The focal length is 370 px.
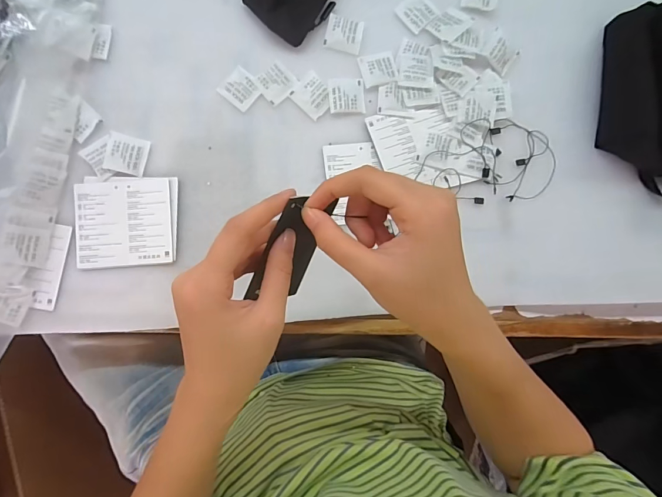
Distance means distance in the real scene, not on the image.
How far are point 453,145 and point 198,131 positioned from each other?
285 mm

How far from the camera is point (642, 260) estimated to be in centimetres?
45.7

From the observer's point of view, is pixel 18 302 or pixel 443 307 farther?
pixel 18 302

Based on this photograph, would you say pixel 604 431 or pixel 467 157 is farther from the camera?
pixel 604 431

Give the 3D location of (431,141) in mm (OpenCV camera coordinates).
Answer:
(112, -122, 424)

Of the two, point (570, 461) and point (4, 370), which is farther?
point (4, 370)

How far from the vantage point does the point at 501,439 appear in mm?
305

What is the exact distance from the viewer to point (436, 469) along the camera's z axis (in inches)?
11.03

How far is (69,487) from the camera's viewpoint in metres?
0.556

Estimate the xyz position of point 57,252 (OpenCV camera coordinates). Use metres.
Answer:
(-0.290, 0.004, 0.370)

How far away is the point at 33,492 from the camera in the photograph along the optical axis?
0.516 meters

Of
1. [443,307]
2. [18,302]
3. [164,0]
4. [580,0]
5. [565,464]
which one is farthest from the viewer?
[580,0]

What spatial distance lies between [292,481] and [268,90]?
0.379 meters

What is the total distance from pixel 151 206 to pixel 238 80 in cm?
16.8

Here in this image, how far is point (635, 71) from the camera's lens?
42.5 centimetres

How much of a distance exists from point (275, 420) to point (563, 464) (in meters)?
0.230

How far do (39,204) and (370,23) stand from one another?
1.353 feet

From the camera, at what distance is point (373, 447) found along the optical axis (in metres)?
0.314

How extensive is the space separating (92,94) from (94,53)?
1.71 inches

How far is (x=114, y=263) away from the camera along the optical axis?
37.3cm

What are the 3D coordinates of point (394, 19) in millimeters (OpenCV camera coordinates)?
(72, -266, 428)

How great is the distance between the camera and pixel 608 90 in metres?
0.442

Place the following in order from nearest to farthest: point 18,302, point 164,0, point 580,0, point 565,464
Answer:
point 565,464, point 18,302, point 164,0, point 580,0
